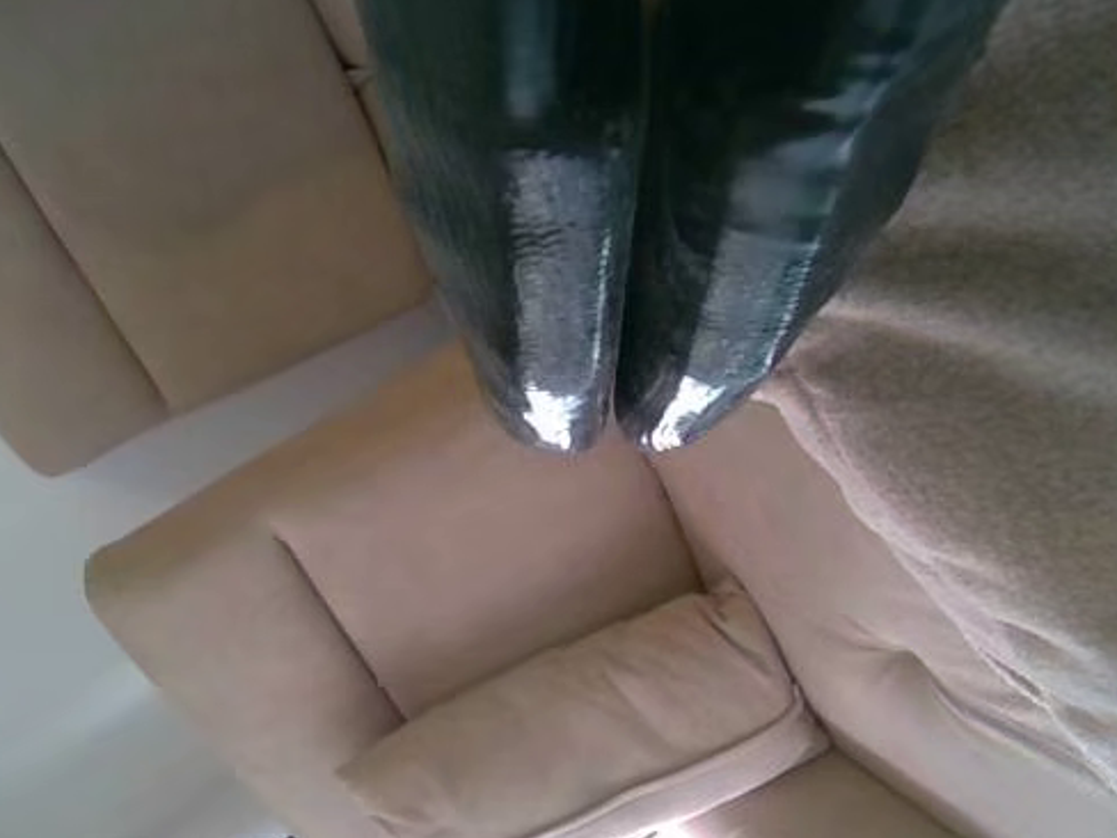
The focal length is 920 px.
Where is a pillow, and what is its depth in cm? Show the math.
Location: (628, 731)
Edges: (385, 828), (784, 666)
Span in pixels = √((784 − 385)² + (828 − 666)²) = 431 px
Physical span ≈ 45.5 cm
Depth = focal length × physical span ÷ span in pixels = 920 × 45.5 ÷ 431 = 97.1 cm
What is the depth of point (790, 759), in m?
0.98
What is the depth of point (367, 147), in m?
1.03
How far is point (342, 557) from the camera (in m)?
0.92
